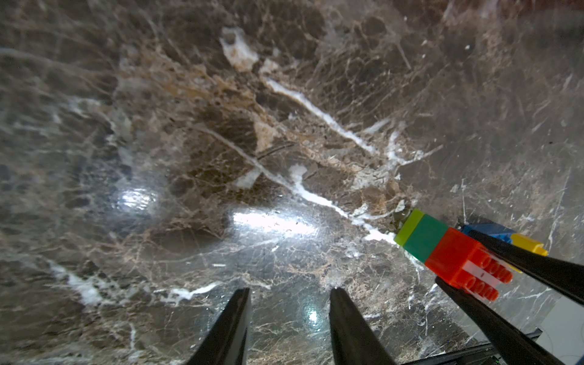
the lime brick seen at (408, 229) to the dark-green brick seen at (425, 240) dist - 0.014 metres.
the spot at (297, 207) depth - 0.128 metres.
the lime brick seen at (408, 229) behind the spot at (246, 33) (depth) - 0.079 metres.
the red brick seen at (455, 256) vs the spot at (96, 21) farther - The red brick seen at (455, 256).
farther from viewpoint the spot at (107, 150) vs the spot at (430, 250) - The spot at (430, 250).
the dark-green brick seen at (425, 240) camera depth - 0.157 metres.
